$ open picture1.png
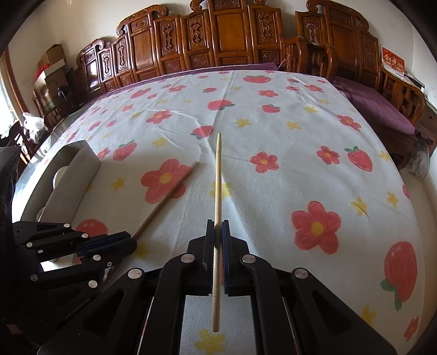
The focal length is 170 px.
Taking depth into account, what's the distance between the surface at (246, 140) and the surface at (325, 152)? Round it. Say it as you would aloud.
Eleven centimetres.

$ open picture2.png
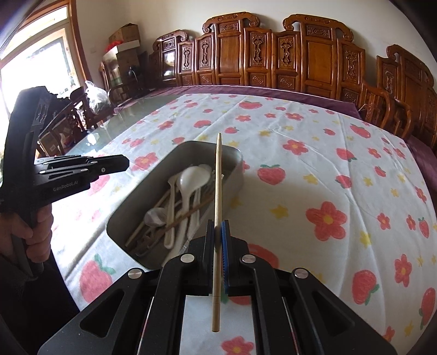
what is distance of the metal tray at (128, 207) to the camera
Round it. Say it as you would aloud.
Twenty-two centimetres.

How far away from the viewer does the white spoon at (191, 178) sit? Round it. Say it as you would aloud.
Twenty-five centimetres.

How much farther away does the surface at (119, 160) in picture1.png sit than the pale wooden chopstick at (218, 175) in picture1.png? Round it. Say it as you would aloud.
Eight centimetres.

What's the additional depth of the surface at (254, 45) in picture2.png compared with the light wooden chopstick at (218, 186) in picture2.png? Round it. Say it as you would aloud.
Seventy-eight centimetres.

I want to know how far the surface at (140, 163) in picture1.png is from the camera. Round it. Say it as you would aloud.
Twenty-three centimetres.

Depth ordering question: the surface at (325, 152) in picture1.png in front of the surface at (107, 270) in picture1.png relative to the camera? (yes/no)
No.

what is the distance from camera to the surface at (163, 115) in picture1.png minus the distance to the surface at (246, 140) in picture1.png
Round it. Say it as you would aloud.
Nine centimetres.

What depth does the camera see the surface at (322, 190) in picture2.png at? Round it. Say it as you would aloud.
Twenty-four centimetres.

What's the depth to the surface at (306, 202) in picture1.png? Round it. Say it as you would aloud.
Sixteen centimetres.

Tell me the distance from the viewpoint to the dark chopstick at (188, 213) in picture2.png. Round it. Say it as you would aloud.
Twenty-three centimetres.

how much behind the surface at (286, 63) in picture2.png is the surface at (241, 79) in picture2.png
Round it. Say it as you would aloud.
Twenty-five centimetres.

